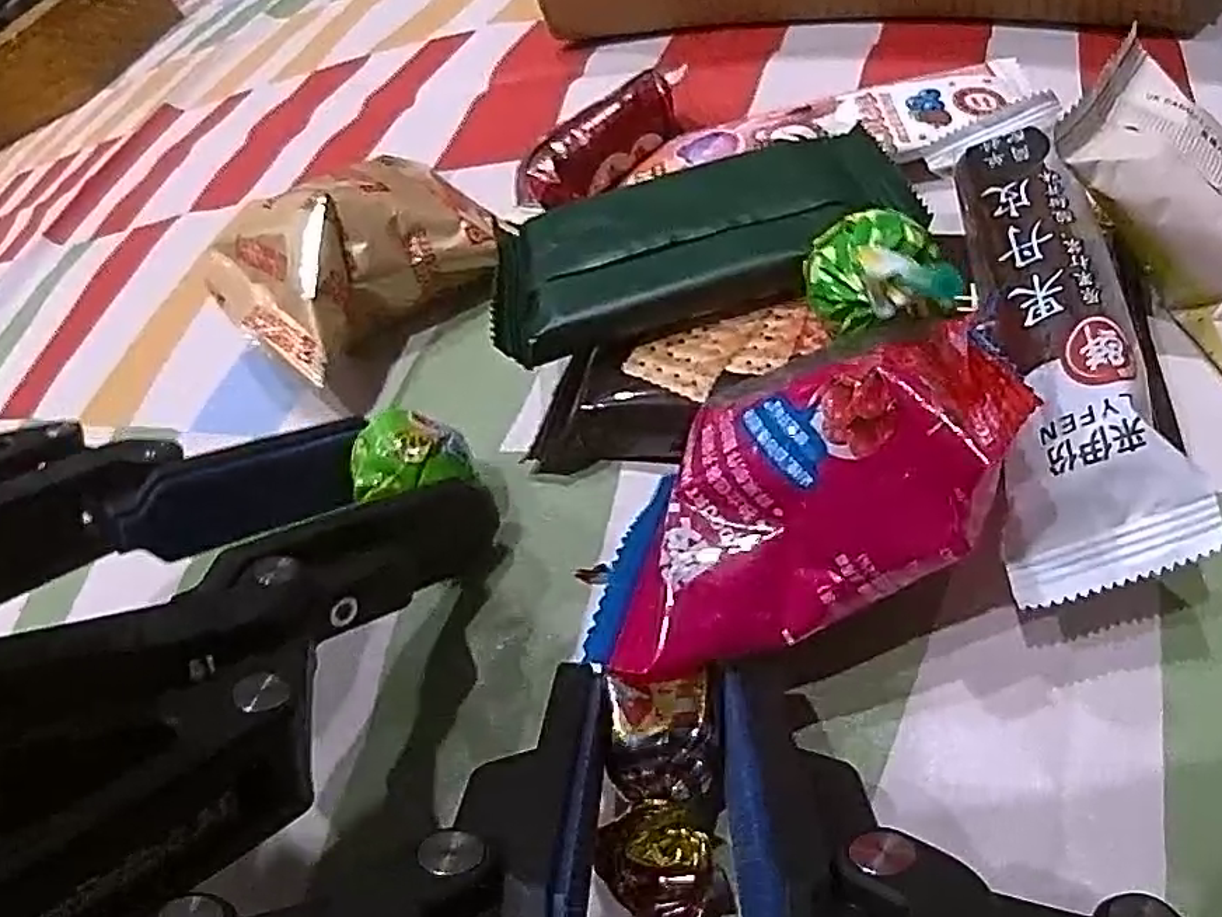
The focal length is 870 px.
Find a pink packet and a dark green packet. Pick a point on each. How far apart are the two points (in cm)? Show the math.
Pink packet: at (847, 480), depth ≈ 10.8 cm
Dark green packet: at (629, 264), depth ≈ 16.8 cm
Gap in the image plane ≈ 5.1 cm
Depth gap = 16.8 − 10.8 = 6.0 cm
Total distance = √(gap in the image plane² + depth gap²) = √(5.1² + 6.0²) = 7.9 cm
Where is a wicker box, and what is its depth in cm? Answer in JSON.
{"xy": [91, 30], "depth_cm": 54.3}
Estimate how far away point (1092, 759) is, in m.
0.112
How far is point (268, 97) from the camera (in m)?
0.376
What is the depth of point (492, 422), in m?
0.187
